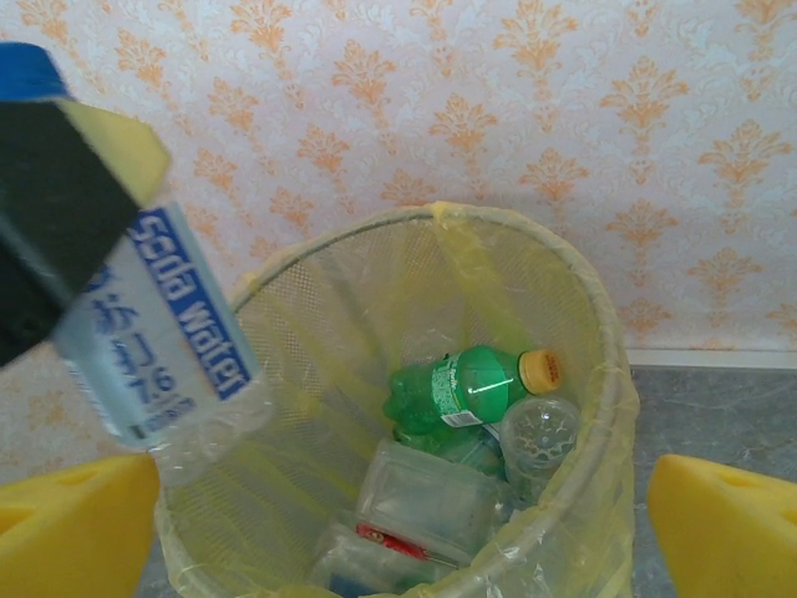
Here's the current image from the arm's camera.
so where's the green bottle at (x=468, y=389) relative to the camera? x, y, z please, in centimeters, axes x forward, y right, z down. (36.6, 4.9, 7.1)
